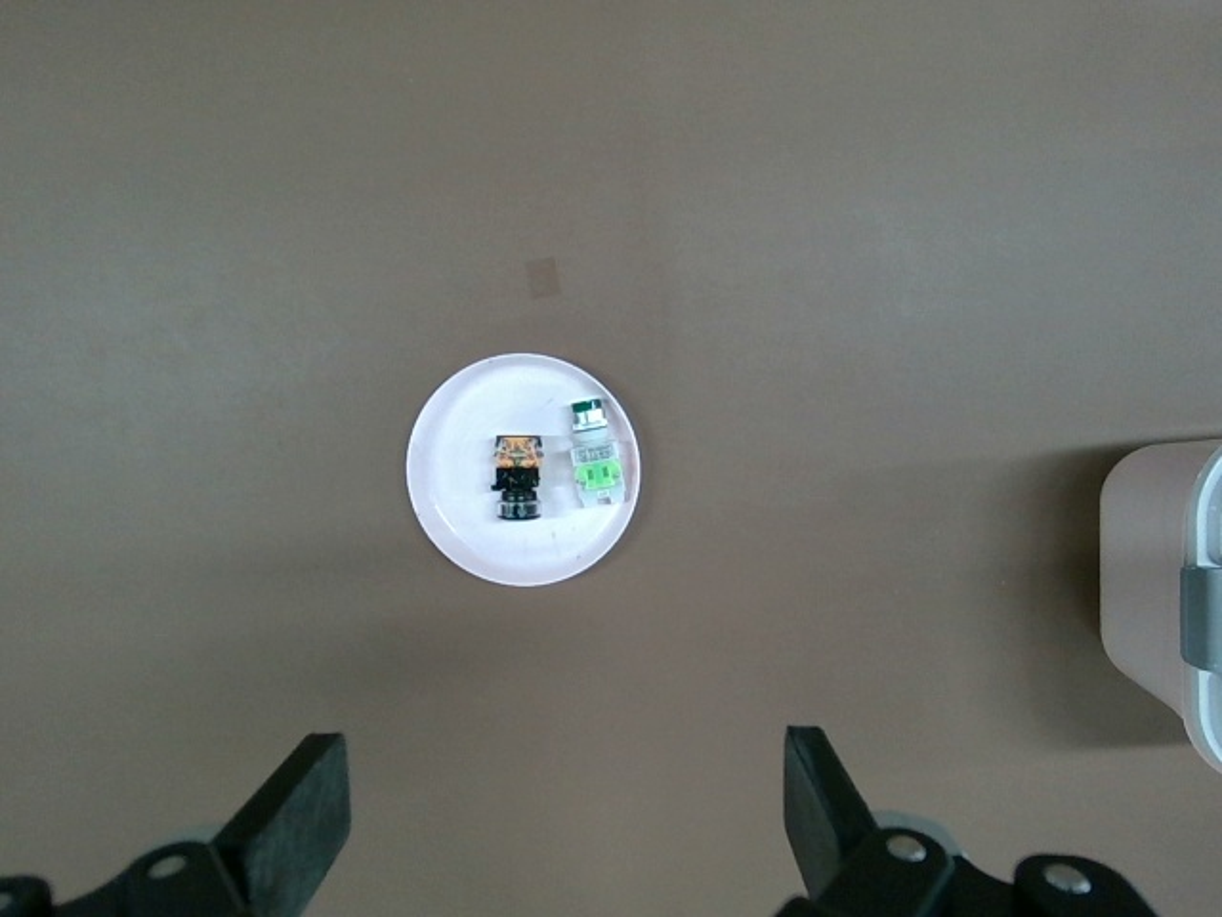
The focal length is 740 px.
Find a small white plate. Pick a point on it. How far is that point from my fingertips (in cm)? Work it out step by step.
Where the fingertips would meet: pixel (570, 746), depth ≈ 16.4 cm
Small white plate: pixel (516, 392), depth ≈ 59.2 cm
Ahead = object depth − fingertip depth = 59.2 − 16.4 = 42.8 cm
Right of the fingertips ≈ -7.0 cm
Down from the fingertips ≈ -12.1 cm
Straight-line distance = √(ahead² + right² + down²) = √(42.8² + (-7.0)² + (-12.1)²) = 45.0 cm
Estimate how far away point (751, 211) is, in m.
0.575
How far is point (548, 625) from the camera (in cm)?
61.3
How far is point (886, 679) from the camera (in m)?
0.617
